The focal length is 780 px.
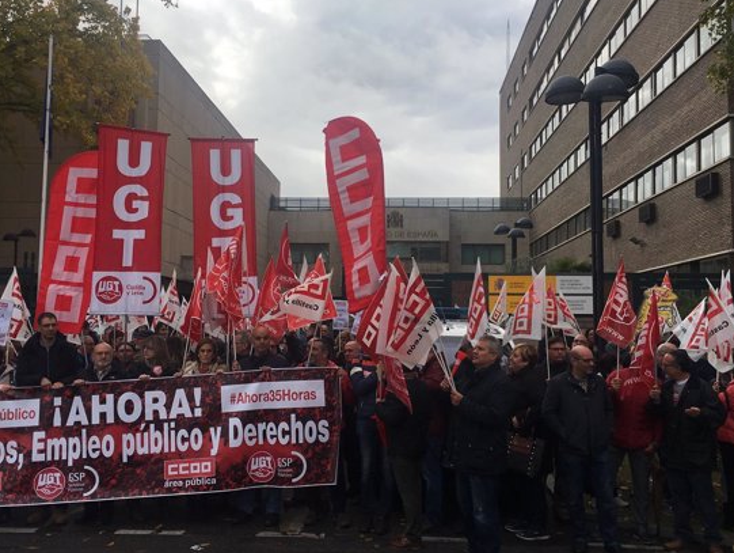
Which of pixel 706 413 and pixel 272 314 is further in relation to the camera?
pixel 272 314

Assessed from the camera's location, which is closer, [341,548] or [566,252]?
[341,548]

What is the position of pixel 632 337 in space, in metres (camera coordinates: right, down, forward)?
(3.18, 0.73, 9.44)

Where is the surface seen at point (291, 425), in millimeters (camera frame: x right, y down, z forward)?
(-711, 1393, 7330)

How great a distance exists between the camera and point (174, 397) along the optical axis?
7274 mm

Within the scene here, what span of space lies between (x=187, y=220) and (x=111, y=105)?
12.7 meters

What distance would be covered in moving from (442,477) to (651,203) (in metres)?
21.3

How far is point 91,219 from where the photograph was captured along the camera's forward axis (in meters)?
9.75

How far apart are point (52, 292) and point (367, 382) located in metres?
4.34

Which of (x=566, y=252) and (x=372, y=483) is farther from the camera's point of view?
(x=566, y=252)

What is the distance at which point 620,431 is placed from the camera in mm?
7146

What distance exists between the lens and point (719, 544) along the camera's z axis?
6552 millimetres

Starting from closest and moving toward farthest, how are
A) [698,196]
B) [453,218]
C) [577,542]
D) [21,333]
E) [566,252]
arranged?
[577,542] < [21,333] < [698,196] < [566,252] < [453,218]

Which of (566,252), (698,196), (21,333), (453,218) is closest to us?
(21,333)

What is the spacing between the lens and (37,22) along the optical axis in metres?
22.9

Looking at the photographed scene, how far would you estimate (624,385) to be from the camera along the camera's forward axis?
283 inches

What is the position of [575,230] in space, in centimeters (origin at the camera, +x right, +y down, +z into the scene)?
(1024, -227, 3844)

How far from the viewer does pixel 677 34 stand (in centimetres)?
2364

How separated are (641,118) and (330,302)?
820 inches

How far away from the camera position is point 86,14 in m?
24.2

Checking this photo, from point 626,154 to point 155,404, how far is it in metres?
26.2

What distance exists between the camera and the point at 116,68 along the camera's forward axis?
79.6ft

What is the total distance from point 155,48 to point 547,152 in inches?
920
